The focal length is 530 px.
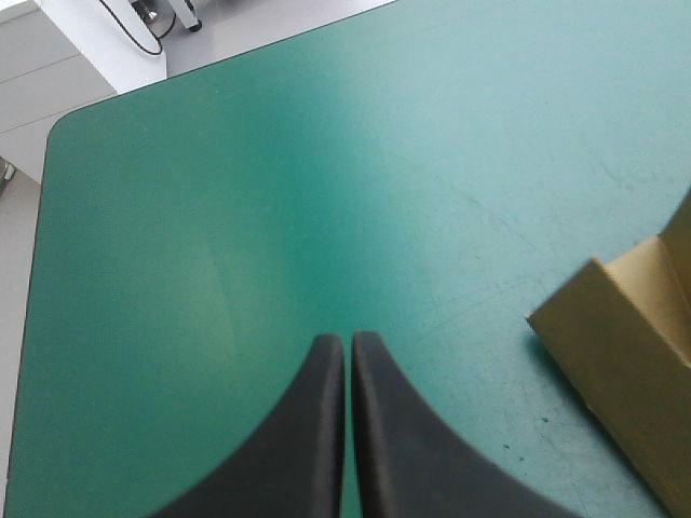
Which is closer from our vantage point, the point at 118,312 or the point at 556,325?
the point at 556,325

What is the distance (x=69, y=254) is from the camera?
0.508 m

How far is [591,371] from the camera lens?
311 millimetres

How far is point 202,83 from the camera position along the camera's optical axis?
0.577m

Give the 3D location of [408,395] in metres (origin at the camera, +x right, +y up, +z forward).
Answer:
(0.011, -0.027, 0.088)

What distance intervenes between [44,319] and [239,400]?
0.210m

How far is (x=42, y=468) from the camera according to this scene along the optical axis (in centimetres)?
41.0

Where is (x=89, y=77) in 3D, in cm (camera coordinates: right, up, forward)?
(-62.7, 38.8, 134.2)

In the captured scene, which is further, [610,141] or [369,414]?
[610,141]

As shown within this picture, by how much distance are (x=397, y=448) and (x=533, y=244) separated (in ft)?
1.148

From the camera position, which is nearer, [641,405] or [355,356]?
[355,356]

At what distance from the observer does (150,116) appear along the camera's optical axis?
0.573 meters

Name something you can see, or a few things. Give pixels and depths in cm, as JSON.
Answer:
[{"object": "box", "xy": [632, 350], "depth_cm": 27.6}]

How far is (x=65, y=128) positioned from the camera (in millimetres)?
600

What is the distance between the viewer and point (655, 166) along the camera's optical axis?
401 mm

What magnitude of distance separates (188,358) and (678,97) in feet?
1.433

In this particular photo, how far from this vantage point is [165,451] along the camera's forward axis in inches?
15.41

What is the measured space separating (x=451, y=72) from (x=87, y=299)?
387 mm
